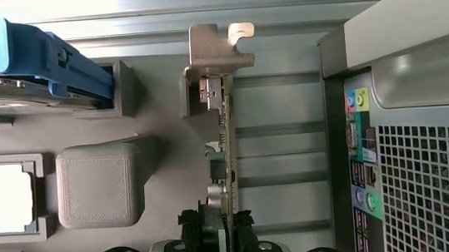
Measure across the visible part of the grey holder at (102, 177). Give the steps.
Actual size ≈ 3.0 cm
Edge pixels: (106, 142), (106, 227)
Size in the image = 227 - 142 = 85 px
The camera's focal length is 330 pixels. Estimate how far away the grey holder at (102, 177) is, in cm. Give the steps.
Depth = focal length * actual size / size in the image = 330 * 3.0 / 85 = 11.6 cm
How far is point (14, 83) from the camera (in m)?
0.11
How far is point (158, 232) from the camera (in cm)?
25.4
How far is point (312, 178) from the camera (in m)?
0.26
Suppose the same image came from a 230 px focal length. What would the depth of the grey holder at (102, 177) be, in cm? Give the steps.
Depth = focal length * actual size / size in the image = 230 * 3.0 / 85 = 8.1 cm
